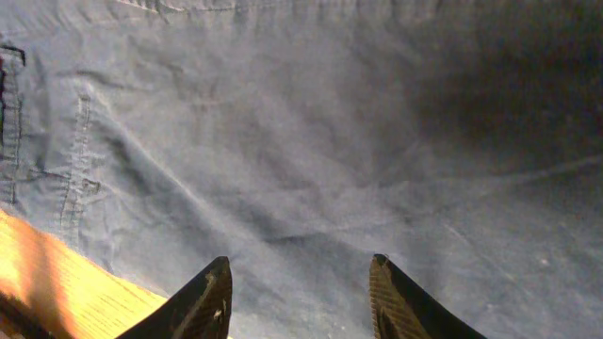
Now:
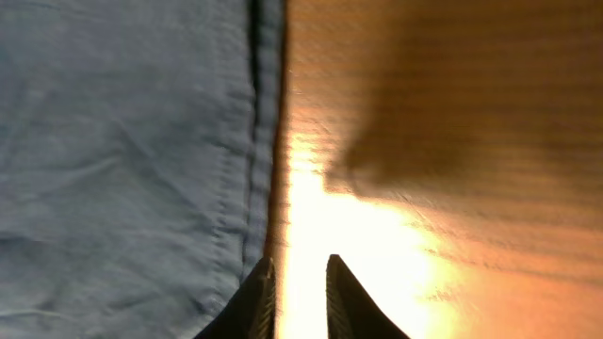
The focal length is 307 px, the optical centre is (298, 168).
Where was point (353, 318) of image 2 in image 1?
on the gripper
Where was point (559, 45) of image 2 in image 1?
out of view
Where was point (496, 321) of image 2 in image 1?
out of view
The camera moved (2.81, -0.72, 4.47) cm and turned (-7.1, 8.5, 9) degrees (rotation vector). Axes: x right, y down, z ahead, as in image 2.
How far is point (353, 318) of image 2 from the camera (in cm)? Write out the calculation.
Match in image 1: it moves with the camera, so can't triangulate
Estimated depth ≈ 6.0 cm
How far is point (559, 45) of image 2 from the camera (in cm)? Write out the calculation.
Match in image 1: out of view, so can't triangulate
Estimated depth ≈ 8.6 cm
